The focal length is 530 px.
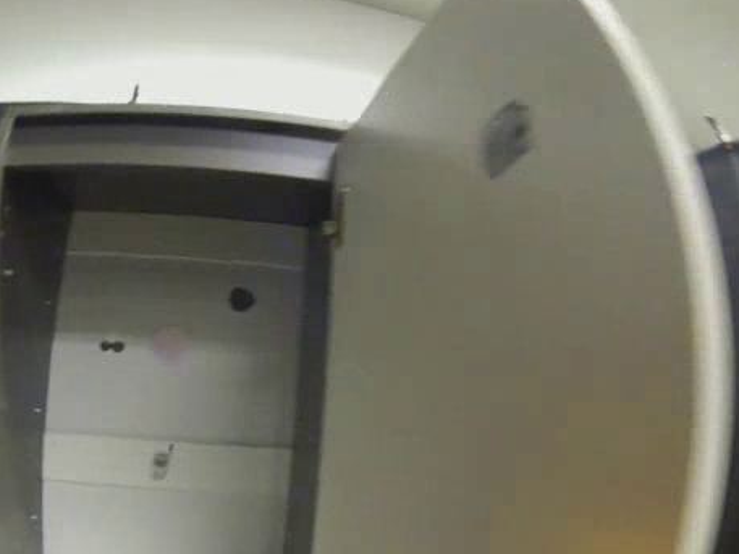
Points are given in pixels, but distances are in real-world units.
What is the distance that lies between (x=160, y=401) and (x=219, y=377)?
9.7 cm

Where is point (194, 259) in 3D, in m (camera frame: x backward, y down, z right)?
(-0.780, -0.038, -0.269)

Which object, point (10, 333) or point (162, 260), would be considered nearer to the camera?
point (10, 333)

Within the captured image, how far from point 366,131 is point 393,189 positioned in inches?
4.70

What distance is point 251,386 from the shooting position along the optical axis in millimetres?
746

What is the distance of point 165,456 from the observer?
0.661 meters

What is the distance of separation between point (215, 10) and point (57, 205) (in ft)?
3.551

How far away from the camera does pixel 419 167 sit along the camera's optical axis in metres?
0.363

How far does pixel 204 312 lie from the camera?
2.485ft

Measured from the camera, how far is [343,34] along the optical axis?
1.490 metres

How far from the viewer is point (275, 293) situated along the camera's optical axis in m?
0.811

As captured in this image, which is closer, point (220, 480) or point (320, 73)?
point (220, 480)

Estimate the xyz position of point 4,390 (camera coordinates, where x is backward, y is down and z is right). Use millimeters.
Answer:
(-453, 122, -399)

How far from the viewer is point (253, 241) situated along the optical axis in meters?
0.826

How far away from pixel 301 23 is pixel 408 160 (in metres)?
1.341

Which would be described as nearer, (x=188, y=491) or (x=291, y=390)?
(x=188, y=491)

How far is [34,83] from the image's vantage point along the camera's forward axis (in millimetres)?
996

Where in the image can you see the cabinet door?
(516, 454)
